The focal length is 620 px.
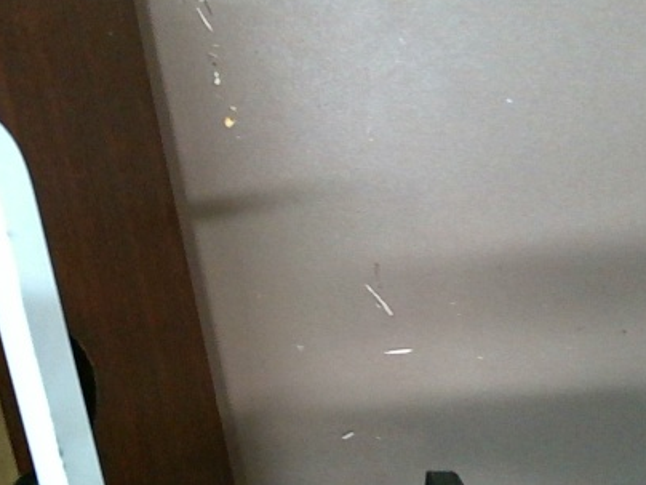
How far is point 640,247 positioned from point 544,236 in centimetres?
3.4

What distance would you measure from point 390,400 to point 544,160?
0.12m

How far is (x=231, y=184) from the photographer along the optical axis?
0.896 ft

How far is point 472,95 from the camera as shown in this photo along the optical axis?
245mm

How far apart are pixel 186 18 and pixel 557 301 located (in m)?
0.19

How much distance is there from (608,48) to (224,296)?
18.4 centimetres

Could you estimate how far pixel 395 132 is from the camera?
0.25 metres

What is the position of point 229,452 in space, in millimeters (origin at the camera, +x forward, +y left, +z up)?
(297, 46, -102)

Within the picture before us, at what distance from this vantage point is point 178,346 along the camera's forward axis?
10.12 inches

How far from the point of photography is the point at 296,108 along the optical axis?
0.26 m

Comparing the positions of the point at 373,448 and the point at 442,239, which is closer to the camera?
the point at 442,239

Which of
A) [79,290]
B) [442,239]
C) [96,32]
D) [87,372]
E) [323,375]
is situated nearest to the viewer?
[87,372]

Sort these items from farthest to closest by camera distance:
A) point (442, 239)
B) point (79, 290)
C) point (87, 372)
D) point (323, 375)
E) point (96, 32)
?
1. point (323, 375)
2. point (442, 239)
3. point (96, 32)
4. point (79, 290)
5. point (87, 372)

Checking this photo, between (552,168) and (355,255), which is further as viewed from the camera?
(355,255)

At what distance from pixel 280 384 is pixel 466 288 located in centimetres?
9.5

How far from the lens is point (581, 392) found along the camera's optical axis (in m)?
0.26

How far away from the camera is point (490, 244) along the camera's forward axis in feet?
0.83

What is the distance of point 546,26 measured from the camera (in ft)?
0.77

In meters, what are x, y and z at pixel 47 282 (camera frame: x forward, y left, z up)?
(0.131, 0.060, -0.009)

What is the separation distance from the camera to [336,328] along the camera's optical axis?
0.899 ft

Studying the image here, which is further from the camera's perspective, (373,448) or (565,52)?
(373,448)

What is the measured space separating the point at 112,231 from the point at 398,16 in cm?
13.8

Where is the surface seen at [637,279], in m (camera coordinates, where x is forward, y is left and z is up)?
(0.244, -0.120, -0.014)
